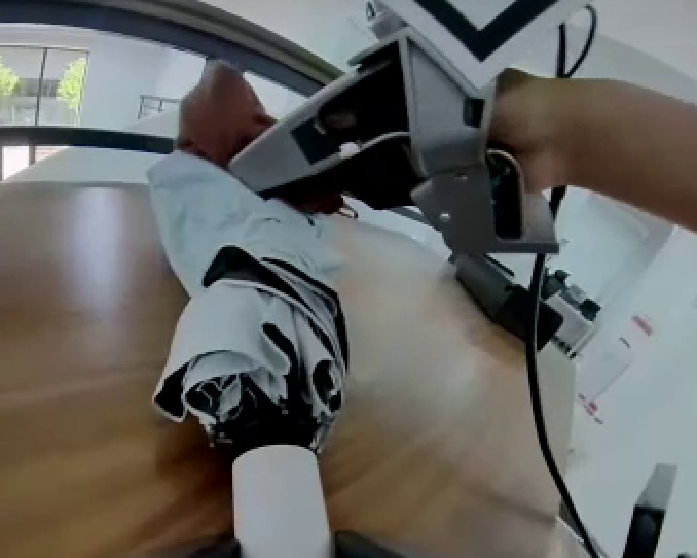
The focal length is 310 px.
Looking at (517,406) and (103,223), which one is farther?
(517,406)

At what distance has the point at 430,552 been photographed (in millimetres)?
115

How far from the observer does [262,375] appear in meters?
0.105

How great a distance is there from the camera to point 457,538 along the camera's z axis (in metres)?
0.125

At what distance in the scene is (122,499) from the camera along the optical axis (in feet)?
0.236

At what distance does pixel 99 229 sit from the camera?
0.242 meters

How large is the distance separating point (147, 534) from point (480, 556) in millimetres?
164

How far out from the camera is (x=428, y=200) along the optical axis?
0.170 metres

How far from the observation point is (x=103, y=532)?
0.192ft

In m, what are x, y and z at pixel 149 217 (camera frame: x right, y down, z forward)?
(-0.212, -0.080, 0.309)

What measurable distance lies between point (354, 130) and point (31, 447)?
19.9 centimetres

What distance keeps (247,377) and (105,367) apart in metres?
0.083

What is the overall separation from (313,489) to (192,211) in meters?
0.168

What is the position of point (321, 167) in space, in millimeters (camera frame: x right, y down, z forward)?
(-12, -57, 165)

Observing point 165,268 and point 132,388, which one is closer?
point 132,388

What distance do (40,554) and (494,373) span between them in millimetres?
408

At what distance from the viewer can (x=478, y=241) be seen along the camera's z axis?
0.169m

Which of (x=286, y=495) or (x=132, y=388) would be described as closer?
(x=286, y=495)

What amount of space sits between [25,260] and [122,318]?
106 mm

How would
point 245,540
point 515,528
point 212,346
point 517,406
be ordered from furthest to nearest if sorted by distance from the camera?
point 517,406
point 515,528
point 212,346
point 245,540

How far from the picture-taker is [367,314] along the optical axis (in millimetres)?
318

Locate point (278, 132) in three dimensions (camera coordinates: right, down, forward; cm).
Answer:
(-3.2, -7.4, 15.5)

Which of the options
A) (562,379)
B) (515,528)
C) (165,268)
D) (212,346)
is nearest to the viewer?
(212,346)
